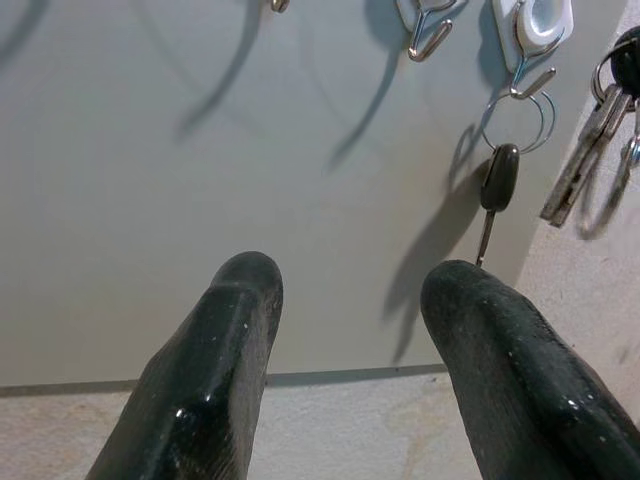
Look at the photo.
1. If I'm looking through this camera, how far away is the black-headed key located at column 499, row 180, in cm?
19.6
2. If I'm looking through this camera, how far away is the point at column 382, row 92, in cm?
18.4
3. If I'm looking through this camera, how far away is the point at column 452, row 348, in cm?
9.0
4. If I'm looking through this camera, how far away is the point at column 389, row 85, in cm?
18.4
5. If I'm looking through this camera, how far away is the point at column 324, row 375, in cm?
23.4
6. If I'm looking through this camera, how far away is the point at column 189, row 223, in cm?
17.0
